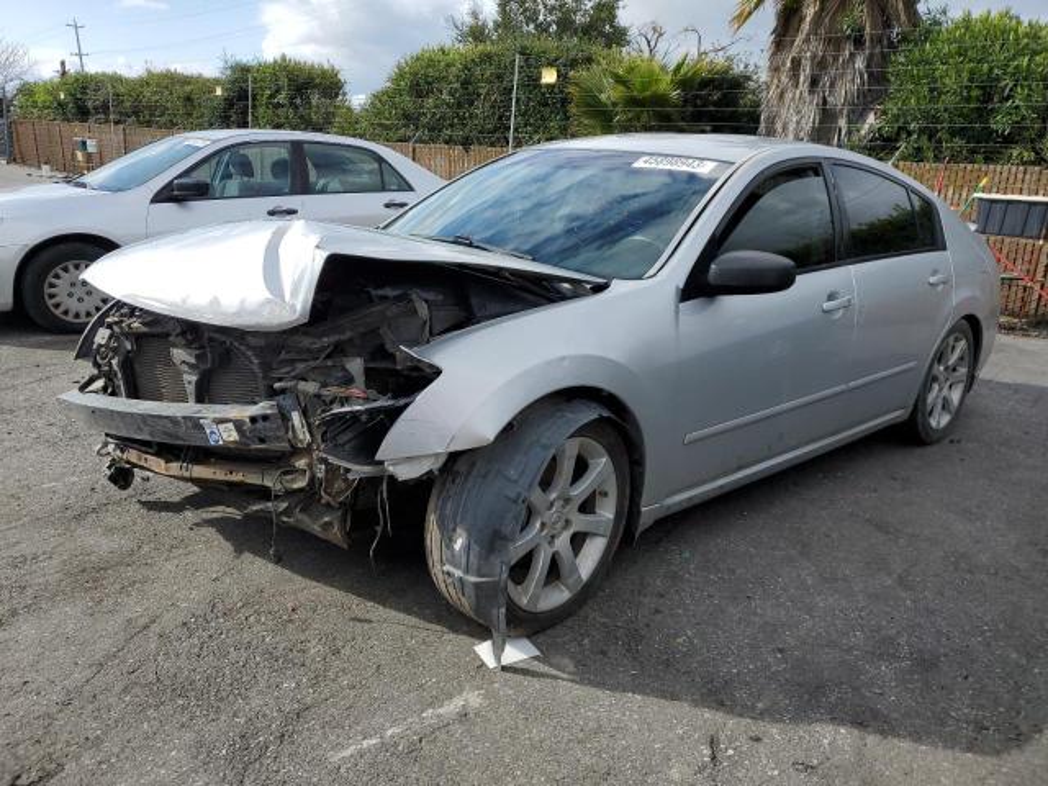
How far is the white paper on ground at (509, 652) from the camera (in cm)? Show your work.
Endpoints: (476, 654), (539, 650)
Actual span ≈ 20.5 cm
Span in pixels = √((539 - 476)² + (654 - 650)²) = 63 px
Focal length ≈ 920 px
Distance from the camera = focal length · actual span / span in pixels = 920 · 20.5 / 63 = 299.4 cm
